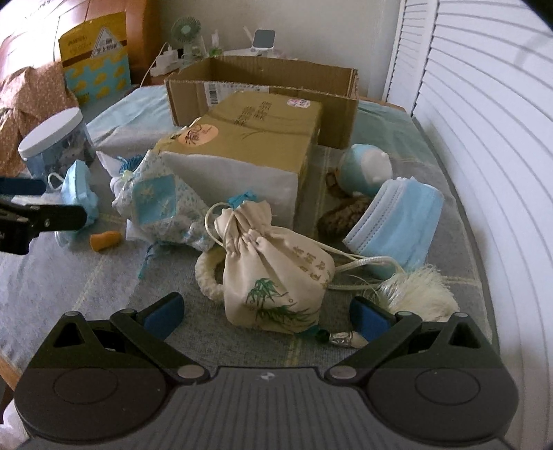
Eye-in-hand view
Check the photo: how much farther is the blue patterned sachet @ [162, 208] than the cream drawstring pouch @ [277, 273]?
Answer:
It's 3.2 cm deeper.
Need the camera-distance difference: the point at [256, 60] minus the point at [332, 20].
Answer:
-32.6 cm, approximately.
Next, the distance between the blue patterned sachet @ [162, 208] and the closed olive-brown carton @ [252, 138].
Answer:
Best guess: 7.5 cm.
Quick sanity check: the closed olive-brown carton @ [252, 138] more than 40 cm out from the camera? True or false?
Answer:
False
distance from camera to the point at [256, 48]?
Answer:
The point at [256, 48] sits about 60.7 cm away.
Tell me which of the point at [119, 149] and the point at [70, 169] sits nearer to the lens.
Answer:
The point at [70, 169] is closest.
